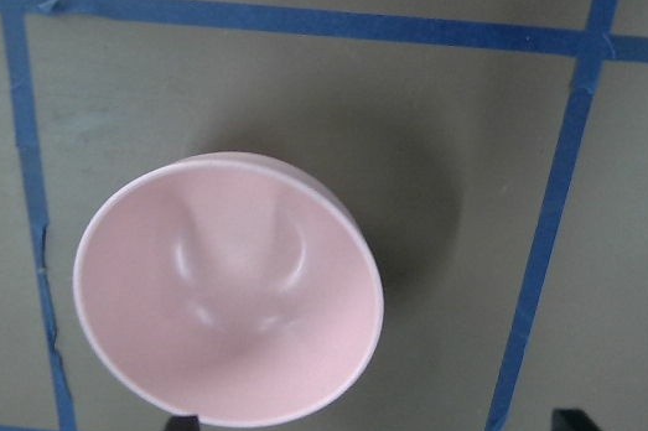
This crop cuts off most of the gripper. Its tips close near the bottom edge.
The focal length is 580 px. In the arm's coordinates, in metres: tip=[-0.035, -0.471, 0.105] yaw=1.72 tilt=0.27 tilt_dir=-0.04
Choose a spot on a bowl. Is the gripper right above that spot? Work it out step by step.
Bowl: pixel (229, 287)
Where the gripper would land: (370, 310)
Gap right in the picture ≈ -0.068 m
Gap up in the picture ≈ -0.019 m (as if seen from straight overhead; perspective puts the point's pixel above the landing spot)
Picture right, in the arm's axes = (cos(yaw), sin(yaw)) = (cos(1.72), sin(1.72)) = (-0.149, 0.989)
Picture up, in the arm's axes = (-sin(yaw), cos(yaw)) = (-0.989, -0.149)
Move = gap right × picture right + gap up × picture up = -0.068 × (-0.149, 0.989) + (-0.019) × (-0.989, -0.149) = (0.029, -0.064) m
New position = tip + move = (-0.035, -0.471) + (0.029, -0.064) = (-0.006, -0.535) m
Distance to move = √(0.029² + (-0.064)²) = 0.070 m
Lined up (within 0.02 m)? 0.070 ≥ 0.02, so no
